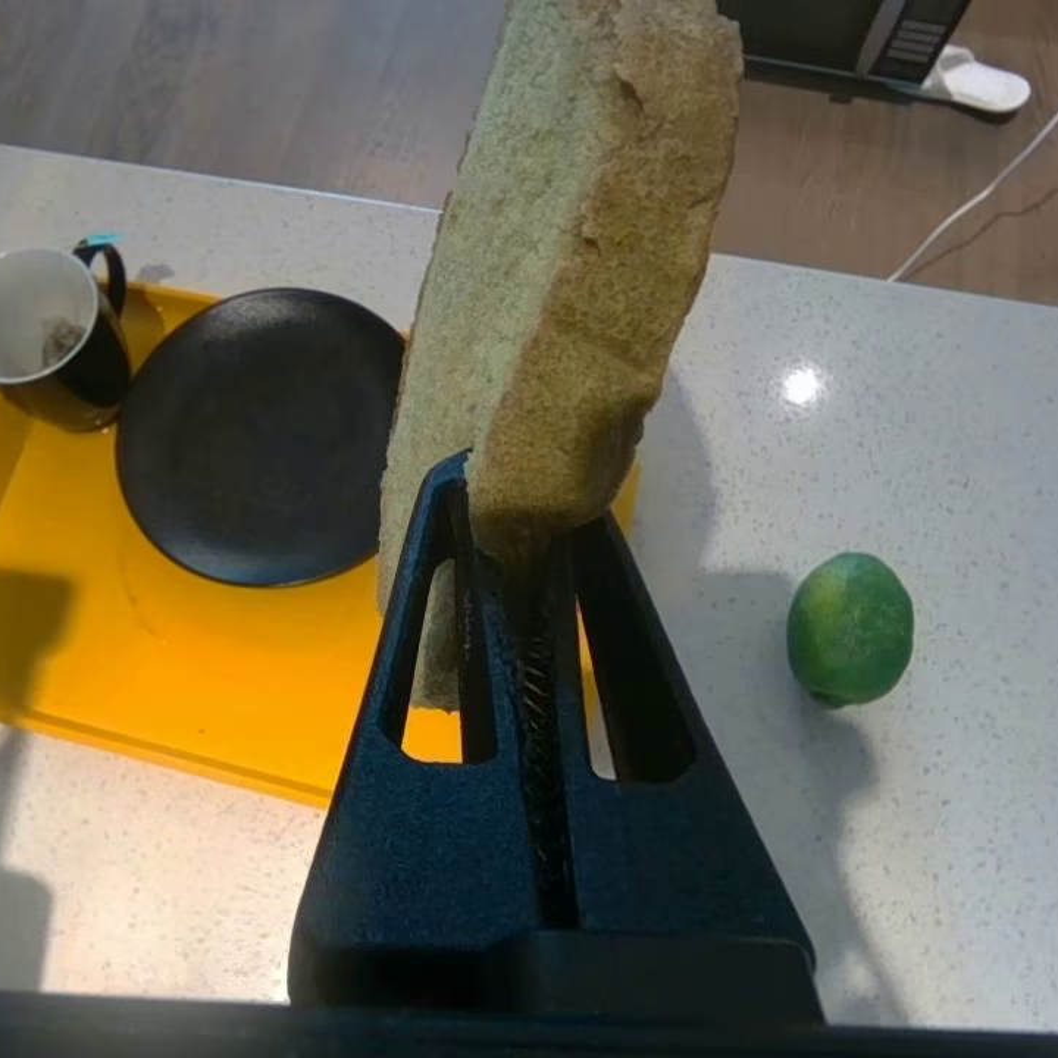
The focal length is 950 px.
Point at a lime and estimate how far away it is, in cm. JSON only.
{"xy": [850, 628], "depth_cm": 49.6}
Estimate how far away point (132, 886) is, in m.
0.536
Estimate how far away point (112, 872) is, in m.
0.539
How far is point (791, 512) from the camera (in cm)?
58.0
